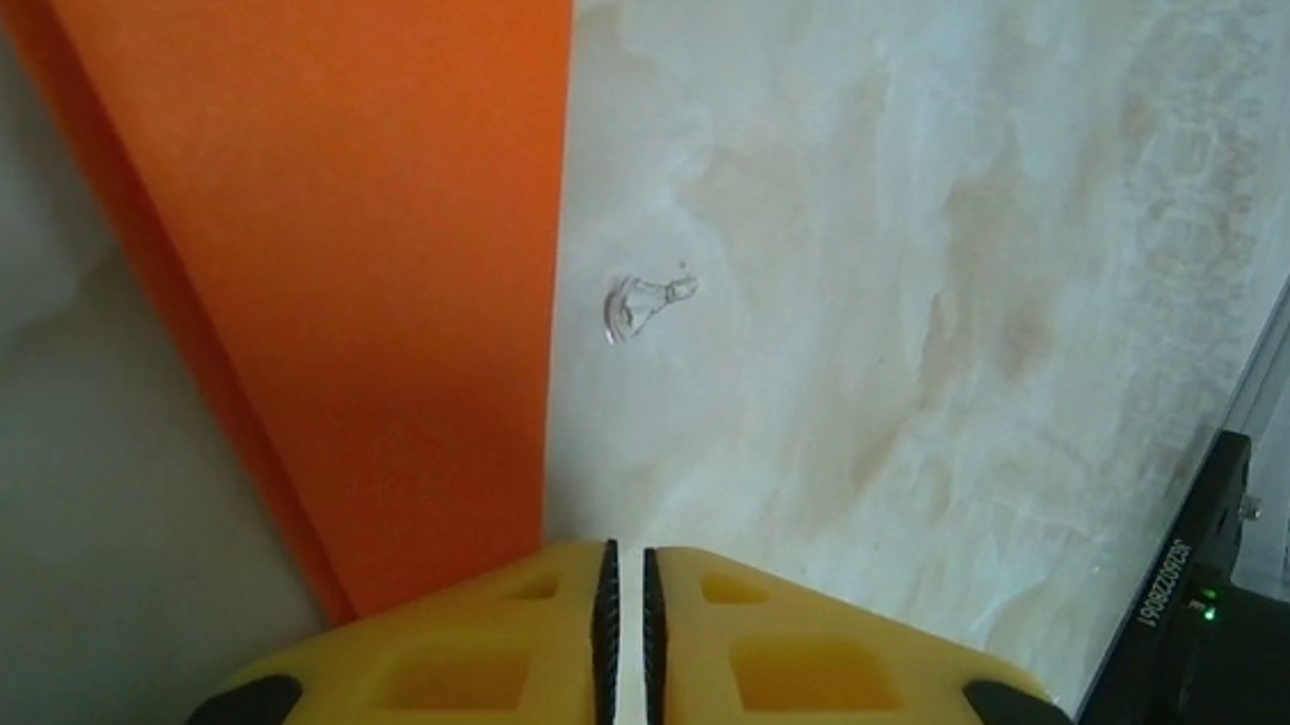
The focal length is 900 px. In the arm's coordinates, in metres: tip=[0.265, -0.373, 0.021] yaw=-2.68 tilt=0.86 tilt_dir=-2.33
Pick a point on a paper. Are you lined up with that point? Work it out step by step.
Paper: at (344, 161)
Where the gripper would land if lowered straight down: (589, 566)
Error right in the image ≈ -0.028 m
Error up in the image ≈ 0.046 m
Image right, in the arm's axes = (cos(yaw), sin(yaw)) = (cos(-2.68), sin(-2.68)) = (-0.895, -0.445)
Image up, in the arm's axes = (-sin(yaw), cos(yaw)) = (0.445, -0.895)
Move = error right * image right + error up * image up = -0.028 * (-0.895, -0.445) + 0.046 * (0.445, -0.895) = (0.046, -0.029) m
Target = tip + move = (0.265, -0.373) + (0.046, -0.029) = (0.311, -0.402) m
Length of the move = sqrt(0.046^2 + (-0.029)^2) = 0.054 m
Lined up (within 0.02 m)? 0.054 >= 0.02, so no
